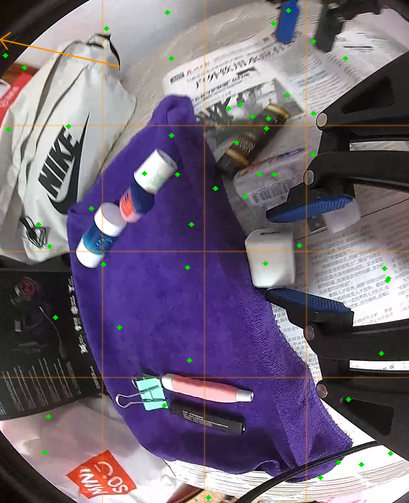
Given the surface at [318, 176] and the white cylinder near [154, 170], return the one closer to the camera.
The surface at [318, 176].
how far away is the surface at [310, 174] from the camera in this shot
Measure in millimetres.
71 mm.
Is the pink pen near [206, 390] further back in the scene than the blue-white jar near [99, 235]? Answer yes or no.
No.
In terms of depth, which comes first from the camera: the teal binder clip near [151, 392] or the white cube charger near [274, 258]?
The white cube charger.
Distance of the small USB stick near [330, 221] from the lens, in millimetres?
100 mm.
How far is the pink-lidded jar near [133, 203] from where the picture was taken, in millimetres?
175 mm.
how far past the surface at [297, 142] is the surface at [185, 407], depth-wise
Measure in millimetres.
25 mm.
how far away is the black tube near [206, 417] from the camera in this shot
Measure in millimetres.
136 mm.
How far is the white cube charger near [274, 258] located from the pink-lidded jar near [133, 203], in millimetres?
136 mm.
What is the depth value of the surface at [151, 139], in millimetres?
167 mm.
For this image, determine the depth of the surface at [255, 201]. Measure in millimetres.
112 mm.
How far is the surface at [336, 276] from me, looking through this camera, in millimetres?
110 mm.
